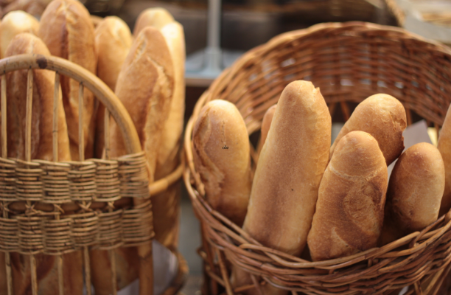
Q1. Where along the depth axis is the golden brown baguette at column 172, row 145, counting from the camera (centimetres)? Reply in plain English.
A1. I'd say 84.0 centimeters.

